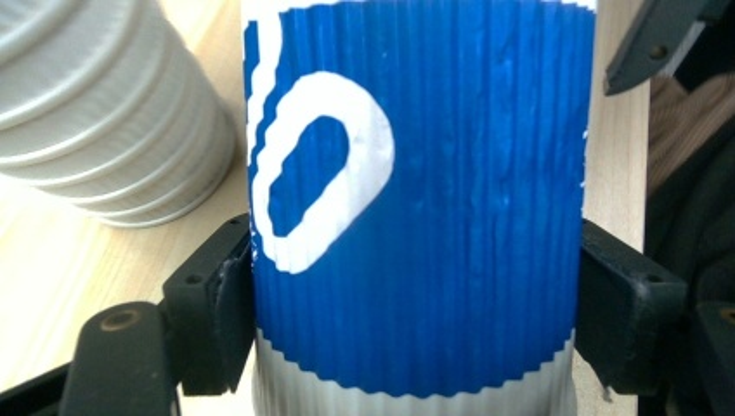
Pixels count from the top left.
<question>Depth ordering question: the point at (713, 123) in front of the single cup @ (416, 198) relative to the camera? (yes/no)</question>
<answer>no</answer>
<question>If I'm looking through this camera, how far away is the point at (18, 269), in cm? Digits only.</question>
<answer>15.8</answer>
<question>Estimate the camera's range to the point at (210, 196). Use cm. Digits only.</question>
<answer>16.8</answer>
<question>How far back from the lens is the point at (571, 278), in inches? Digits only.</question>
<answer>2.4</answer>
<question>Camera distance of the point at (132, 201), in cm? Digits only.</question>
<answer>14.3</answer>
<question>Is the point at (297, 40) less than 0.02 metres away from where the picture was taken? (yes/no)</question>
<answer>no</answer>
